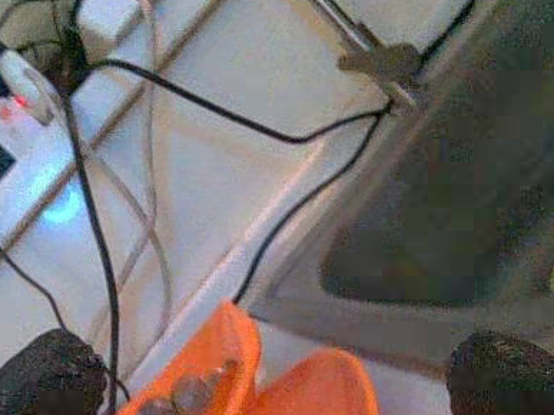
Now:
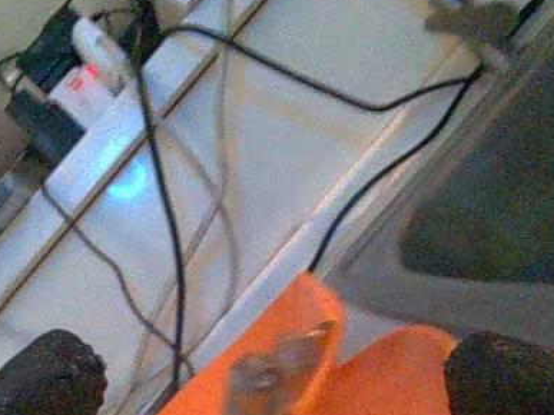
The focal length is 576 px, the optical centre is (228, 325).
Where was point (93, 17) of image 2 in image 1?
[19, 49]
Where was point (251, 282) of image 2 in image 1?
[185, 305]
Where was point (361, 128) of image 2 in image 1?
[285, 157]
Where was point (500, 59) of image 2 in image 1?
[406, 96]
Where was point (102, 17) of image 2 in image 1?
[28, 49]
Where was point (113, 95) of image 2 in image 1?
[42, 125]
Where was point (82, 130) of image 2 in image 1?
[11, 160]
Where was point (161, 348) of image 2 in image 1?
hidden
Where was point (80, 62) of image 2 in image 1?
[7, 92]
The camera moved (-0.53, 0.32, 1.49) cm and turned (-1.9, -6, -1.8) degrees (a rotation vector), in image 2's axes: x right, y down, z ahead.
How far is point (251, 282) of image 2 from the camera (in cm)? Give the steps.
Same point in image 1: (185, 305)
Lens distortion: small
Corrected for the turn = (185, 305) rotated by (1.9, 6, 1.8) degrees = (246, 286)
Parallax in x = 246 − 251 = -5 px, too small to triangulate
Depth by eye ≈ 53.9 cm
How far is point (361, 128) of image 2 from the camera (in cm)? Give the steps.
Same point in image 1: (285, 157)
Lens distortion: small
Corrected for the turn = (285, 157) rotated by (1.9, 6, 1.8) degrees = (353, 136)
Parallax in x = 353 − 361 = -8 px, too small to triangulate
Depth by eye ≈ 52.8 cm
